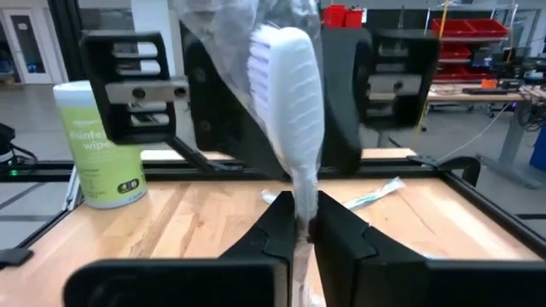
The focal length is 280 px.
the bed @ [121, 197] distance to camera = Can't see any bed
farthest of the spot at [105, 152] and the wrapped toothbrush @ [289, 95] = The spot at [105, 152]
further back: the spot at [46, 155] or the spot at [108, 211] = The spot at [46, 155]
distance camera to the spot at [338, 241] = 6.8 cm
